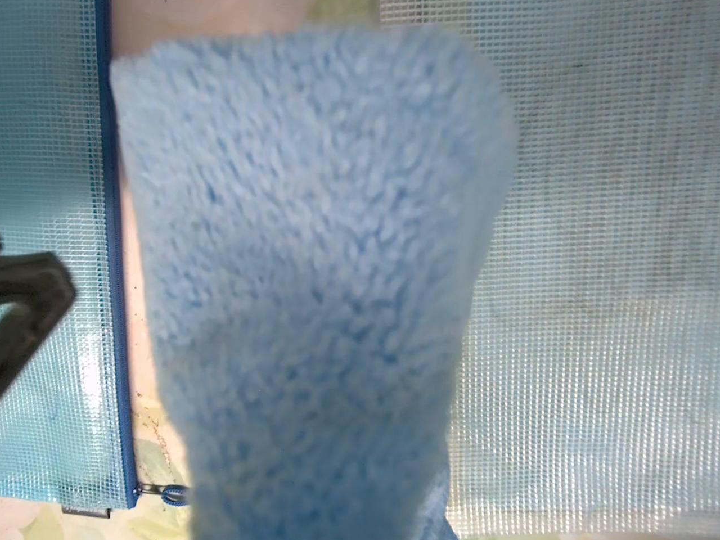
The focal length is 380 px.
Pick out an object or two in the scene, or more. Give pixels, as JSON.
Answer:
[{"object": "cloth", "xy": [309, 273]}]

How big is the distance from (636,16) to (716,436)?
0.210 meters

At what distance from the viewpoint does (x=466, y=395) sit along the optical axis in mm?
227

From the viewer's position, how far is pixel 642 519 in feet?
0.794

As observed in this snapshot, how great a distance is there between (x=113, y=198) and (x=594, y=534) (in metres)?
0.336

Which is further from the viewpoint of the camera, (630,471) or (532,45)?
(630,471)

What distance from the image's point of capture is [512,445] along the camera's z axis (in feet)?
0.763

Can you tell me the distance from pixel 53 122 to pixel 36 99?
0.58 inches

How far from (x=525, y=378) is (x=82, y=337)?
0.869 feet

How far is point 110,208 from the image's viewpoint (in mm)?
202

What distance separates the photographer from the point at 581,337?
0.224m

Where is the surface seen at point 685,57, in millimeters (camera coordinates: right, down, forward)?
(153, -95, 202)

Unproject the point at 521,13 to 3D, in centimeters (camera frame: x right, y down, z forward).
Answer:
(7.7, -11.7, 19.5)

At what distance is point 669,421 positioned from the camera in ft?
0.762

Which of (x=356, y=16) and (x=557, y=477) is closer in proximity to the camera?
(x=356, y=16)

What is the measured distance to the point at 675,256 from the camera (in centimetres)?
21.8

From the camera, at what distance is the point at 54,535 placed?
24.1cm
